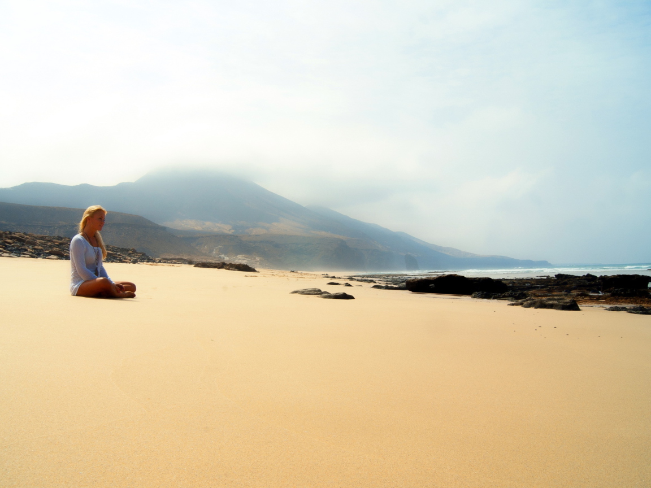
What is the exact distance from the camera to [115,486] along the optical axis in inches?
37.4

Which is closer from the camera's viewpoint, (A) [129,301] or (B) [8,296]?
(B) [8,296]

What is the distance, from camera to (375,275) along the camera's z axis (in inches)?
1930

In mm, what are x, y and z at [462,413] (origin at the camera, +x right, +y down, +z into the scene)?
(610, 754, 1579)

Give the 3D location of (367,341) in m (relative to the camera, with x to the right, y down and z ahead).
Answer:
(0.33, 0.79, 2.85)

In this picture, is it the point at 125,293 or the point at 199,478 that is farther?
the point at 125,293

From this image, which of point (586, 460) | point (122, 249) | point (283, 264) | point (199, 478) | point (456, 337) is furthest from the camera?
point (283, 264)

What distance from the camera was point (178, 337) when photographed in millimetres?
2506

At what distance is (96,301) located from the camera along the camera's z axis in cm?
388

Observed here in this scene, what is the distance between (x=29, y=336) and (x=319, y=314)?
8.99 feet

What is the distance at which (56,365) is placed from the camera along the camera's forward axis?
1733 mm

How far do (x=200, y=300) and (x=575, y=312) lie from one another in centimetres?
647

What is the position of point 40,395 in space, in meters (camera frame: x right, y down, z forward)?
(-1.12, 0.60, 1.40)

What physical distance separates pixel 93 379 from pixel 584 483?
6.33ft

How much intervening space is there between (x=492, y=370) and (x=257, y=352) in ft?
4.94

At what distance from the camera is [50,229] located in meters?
55.4

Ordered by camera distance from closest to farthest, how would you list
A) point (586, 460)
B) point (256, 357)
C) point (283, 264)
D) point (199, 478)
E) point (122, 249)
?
point (199, 478) < point (586, 460) < point (256, 357) < point (122, 249) < point (283, 264)

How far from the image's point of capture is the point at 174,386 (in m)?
1.62

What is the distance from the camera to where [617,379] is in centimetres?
218

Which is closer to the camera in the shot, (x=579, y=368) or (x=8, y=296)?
(x=579, y=368)

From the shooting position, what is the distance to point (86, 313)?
304cm

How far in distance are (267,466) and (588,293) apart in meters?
15.4

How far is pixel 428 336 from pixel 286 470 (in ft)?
7.93
